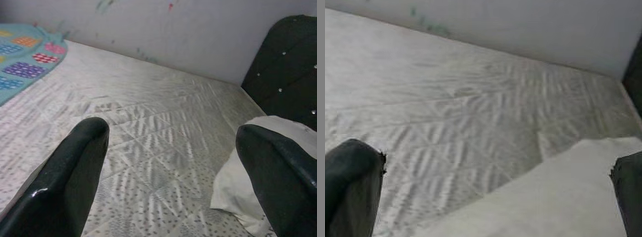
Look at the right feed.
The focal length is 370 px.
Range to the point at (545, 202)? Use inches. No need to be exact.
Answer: 20 inches.
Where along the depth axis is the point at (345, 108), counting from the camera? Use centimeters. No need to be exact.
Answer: 88 centimeters.
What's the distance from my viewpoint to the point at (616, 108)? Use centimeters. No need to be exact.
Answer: 122 centimeters.
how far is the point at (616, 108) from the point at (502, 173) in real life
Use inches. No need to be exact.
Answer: 23 inches.
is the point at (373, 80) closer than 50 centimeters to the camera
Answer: No.
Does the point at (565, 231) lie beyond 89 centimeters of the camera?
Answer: No.
